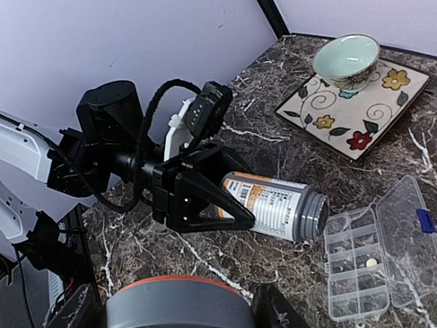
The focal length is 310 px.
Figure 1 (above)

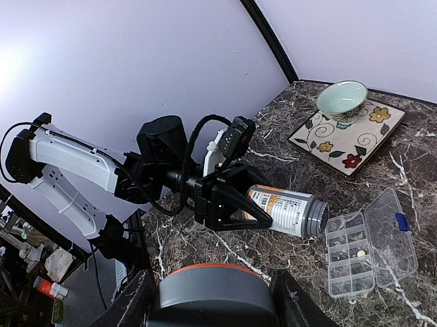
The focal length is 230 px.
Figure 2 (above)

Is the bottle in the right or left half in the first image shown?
right

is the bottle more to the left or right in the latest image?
right

